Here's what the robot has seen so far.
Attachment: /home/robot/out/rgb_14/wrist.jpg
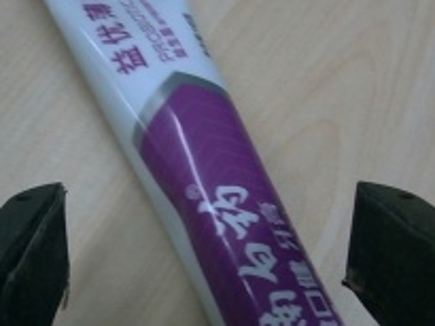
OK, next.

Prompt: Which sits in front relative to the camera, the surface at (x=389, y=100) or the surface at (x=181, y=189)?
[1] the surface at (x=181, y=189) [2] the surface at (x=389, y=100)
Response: [1]

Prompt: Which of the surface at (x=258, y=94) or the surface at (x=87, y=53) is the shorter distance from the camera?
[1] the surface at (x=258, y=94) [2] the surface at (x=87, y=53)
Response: [2]

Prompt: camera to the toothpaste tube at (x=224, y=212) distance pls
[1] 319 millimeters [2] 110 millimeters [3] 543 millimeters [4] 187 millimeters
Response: [2]

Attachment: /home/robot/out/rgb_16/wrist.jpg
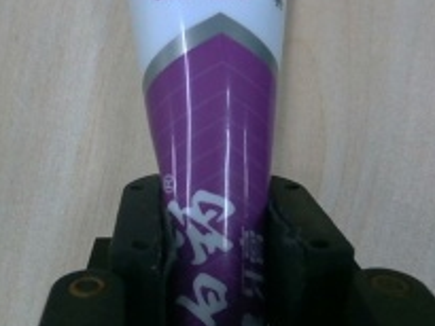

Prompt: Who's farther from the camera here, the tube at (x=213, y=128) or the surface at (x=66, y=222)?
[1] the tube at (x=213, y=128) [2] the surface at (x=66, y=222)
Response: [2]

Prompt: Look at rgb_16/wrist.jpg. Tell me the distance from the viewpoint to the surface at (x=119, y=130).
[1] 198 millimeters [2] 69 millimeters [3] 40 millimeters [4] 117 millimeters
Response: [4]

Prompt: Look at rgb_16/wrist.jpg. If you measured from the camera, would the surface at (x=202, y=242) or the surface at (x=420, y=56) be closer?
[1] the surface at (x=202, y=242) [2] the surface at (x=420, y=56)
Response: [1]

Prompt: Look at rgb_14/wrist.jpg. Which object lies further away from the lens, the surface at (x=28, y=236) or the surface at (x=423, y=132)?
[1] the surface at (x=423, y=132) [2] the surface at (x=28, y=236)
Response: [1]

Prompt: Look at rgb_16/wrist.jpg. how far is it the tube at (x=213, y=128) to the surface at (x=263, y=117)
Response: 10 millimeters

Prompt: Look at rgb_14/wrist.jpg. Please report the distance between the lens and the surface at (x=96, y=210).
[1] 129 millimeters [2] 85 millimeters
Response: [1]

